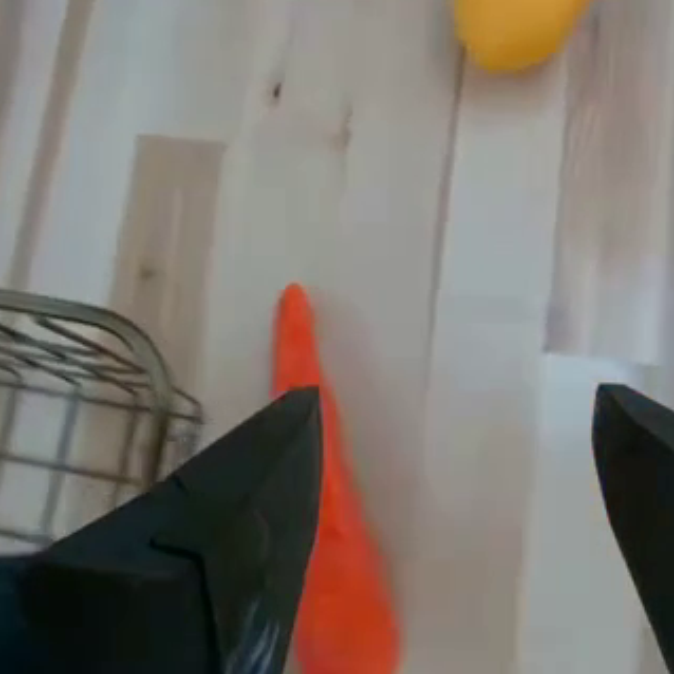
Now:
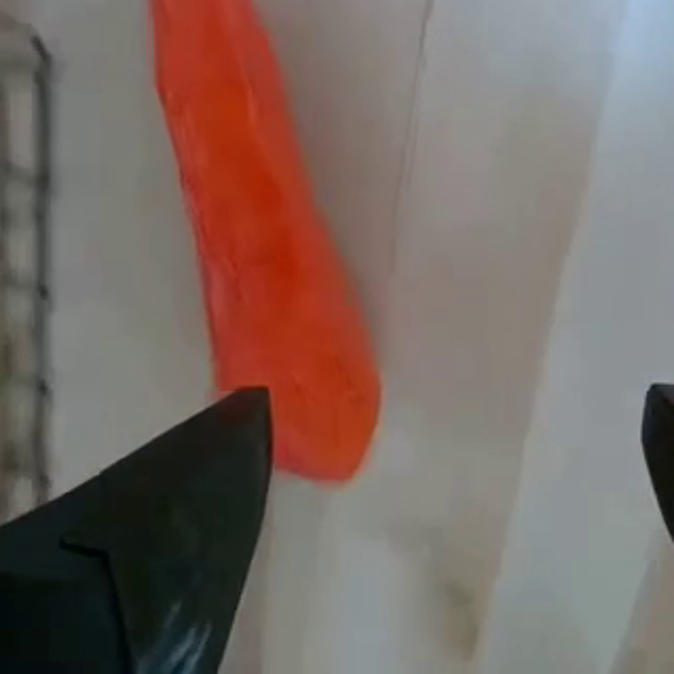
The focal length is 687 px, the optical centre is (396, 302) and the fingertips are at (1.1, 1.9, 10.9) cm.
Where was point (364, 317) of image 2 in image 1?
[390, 589]
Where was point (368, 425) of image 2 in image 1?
[394, 660]
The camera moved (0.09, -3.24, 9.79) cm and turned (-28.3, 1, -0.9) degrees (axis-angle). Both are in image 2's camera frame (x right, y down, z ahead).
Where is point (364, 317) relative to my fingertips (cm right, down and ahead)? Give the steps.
Same point in image 1: (390, 589)
Lens distortion: small
Without the rotation = (390, 589) rotated by (28.3, -1, 0.9) degrees = (377, 234)
Shift in y = 234 - 317 = -83 px
Pixels from centre = 234 - 302 = -68 px
Depth = (focal length * move down - pixels from centre * move ahead) / shift = (687 * (-3.24) - (-68) * 9.79) / (-83) = (-2225.88 - (-665.72)) / (-83) = -1560.16 / (-83) = 18.8 cm
Right of the camera = (x - centre x) * depth / focal length = (364 - 396) * 18.8 / 687 = -0.9 cm
Down from the camera = (y - centre y) * depth / focal length = (317 - 302) * 18.8 / 687 = 0.4 cm
From the fingertips = (right, down, depth) - fingertips = (-0.9, 0.4, 18.8) - (1.1, 1.9, 10.9) = (-2.0, -1.5, 7.9) cm
Would closing now pinch that exact spot? no
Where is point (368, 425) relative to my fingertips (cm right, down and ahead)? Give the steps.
Same point in image 1: (394, 660)
Lens distortion: small
Without the rotation = (394, 660) rotated by (28.3, -1, 0.9) degrees = (380, 293)
Shift in y = 293 - 425 = -132 px
Pixels from centre = 293 - 302 = -9 px
Depth = (focal length * move down - pixels from centre * move ahead) / shift = (687 * (-3.24) - (-9) * 9.79) / (-132) = (-2225.88 - (-88.11)) / (-132) = -2137.77 / (-132) = 16.2 cm
Right of the camera = (x - centre x) * depth / focal length = (368 - 396) * 16.2 / 687 = -0.7 cm
Down from the camera = (y - centre y) * depth / focal length = (425 - 302) * 16.2 / 687 = 2.9 cm
From the fingertips = (right, down, depth) - fingertips = (-0.7, 2.9, 16.2) - (1.1, 1.9, 10.9) = (-1.8, 1.0, 5.3) cm
Would closing now pinch that exact spot? no
